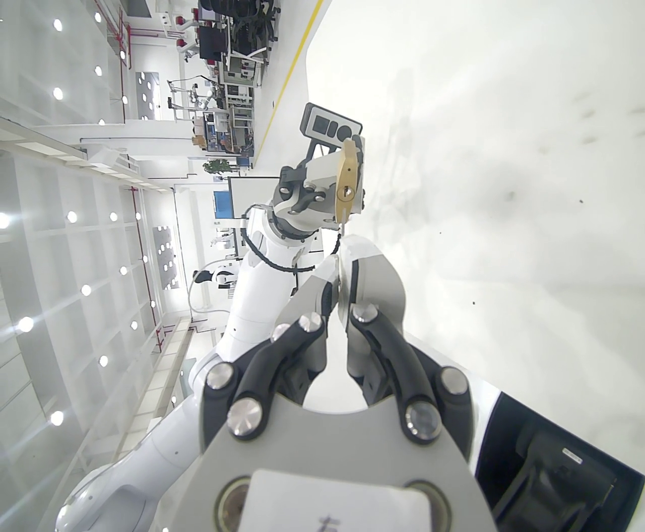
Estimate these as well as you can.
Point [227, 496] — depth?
50 millimetres

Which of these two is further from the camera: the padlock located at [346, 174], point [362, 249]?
the padlock located at [346, 174]

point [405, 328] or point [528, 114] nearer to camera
point [528, 114]

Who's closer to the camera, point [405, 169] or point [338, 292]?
point [338, 292]

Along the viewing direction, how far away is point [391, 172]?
342 millimetres

